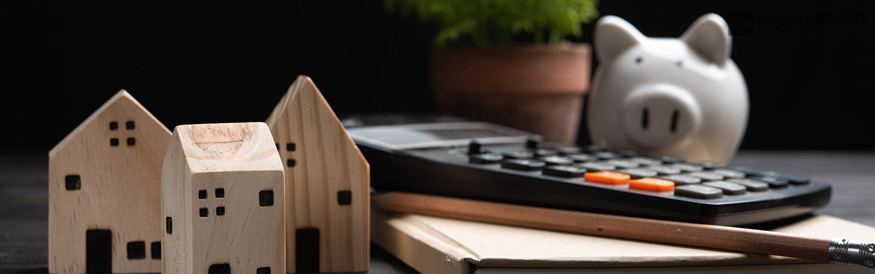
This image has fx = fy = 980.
From end to end, how long is the black calculator at x=575, y=175? Answer: around 17.3 centimetres
what is distance of the calculator display screen at x=437, y=134 to the camera Answer: around 42.4 centimetres
Of the two, the terracotta plant pot at x=515, y=85 and the white ceramic piggy bank at x=668, y=91, which one is farther back? Answer: the terracotta plant pot
Where along the depth axis is the black calculator at x=575, y=175, counting from the camera? Answer: around 35.2 centimetres
Is the white ceramic piggy bank at x=668, y=91 more than 4.5 centimetres in width? Answer yes or no. Answer: yes
The terracotta plant pot at x=515, y=85 — real length? Answer: around 8.7 centimetres
